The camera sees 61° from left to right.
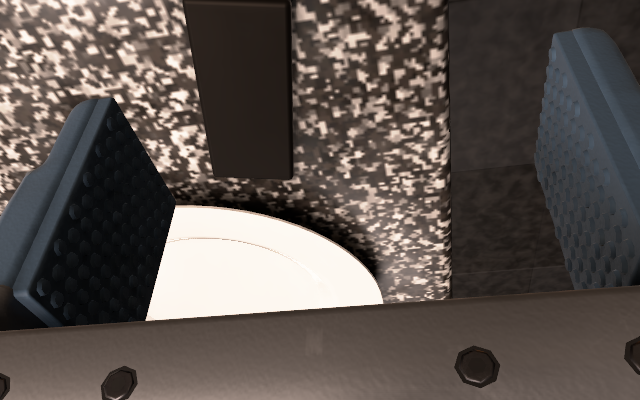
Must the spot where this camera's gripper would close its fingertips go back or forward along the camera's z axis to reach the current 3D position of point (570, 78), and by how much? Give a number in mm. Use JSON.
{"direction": "back", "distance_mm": 30}

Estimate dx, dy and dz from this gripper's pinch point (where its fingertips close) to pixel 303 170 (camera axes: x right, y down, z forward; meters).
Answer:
(-0.014, -0.002, 0.210)

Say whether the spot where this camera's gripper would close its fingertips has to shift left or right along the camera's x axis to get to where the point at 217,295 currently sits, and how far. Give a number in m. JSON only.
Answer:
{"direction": "left", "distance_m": 0.088}

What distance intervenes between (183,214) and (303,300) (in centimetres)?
14.6

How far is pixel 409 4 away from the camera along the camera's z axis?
0.834ft

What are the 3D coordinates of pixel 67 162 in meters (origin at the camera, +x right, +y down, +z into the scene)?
(-0.051, -0.008, 0.110)

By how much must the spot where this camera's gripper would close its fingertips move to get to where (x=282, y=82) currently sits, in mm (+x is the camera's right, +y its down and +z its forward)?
(-23, -44, 150)

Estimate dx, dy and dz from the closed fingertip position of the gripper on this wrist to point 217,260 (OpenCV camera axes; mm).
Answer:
(-80, 62, 280)

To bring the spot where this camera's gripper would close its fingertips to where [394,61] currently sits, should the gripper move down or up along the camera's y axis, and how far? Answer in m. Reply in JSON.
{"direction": "up", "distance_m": 0.054}

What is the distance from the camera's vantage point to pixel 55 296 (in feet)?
0.32

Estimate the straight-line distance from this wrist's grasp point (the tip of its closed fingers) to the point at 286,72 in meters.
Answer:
0.15

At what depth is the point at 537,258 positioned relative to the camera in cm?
209.3

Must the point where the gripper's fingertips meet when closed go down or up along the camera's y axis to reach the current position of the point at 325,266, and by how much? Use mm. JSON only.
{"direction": "down", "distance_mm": 64}

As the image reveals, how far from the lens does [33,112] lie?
31.0cm

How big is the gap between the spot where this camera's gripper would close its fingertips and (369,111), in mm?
178

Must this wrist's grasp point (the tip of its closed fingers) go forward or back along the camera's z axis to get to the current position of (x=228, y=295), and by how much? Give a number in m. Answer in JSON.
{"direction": "forward", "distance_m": 0.318}

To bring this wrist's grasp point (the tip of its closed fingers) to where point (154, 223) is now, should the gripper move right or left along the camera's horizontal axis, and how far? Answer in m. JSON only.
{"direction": "left", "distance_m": 0.044}

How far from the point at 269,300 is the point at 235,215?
5.04 inches

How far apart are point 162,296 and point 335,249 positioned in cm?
16.8

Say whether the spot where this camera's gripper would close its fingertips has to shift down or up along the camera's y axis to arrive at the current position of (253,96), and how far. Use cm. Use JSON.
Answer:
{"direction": "up", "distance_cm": 3.8}
